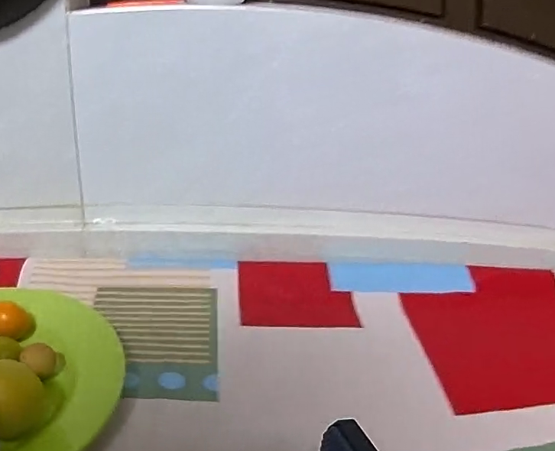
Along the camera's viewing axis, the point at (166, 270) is 0.422m out.
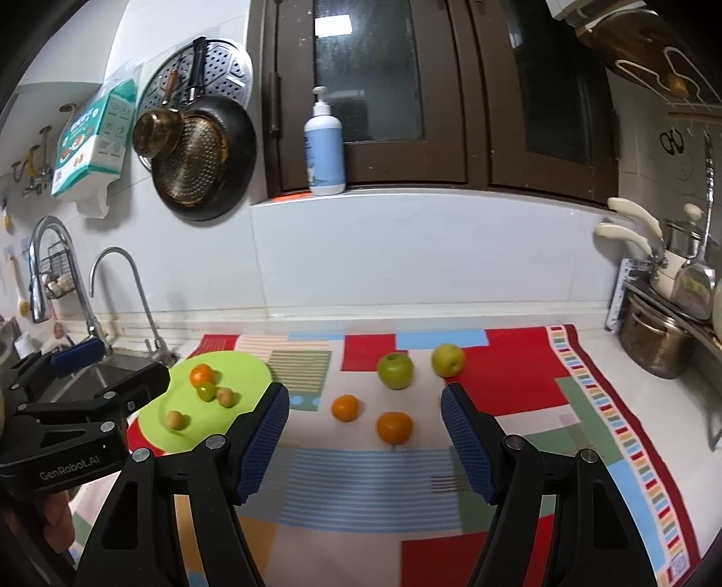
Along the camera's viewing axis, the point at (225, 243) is 0.442m out.
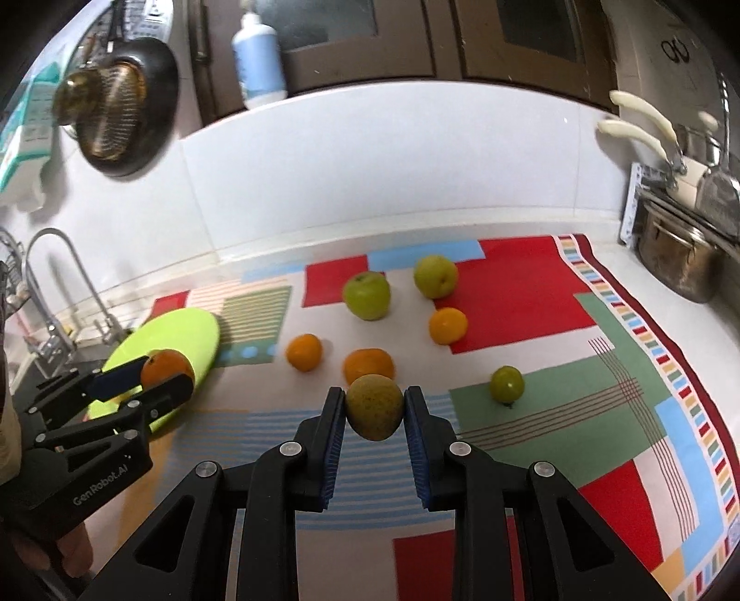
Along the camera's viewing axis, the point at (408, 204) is 0.368m out.
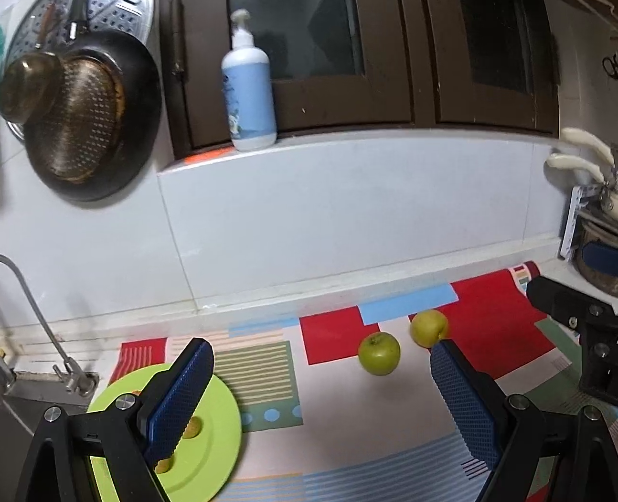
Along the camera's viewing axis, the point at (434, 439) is 0.225m out.
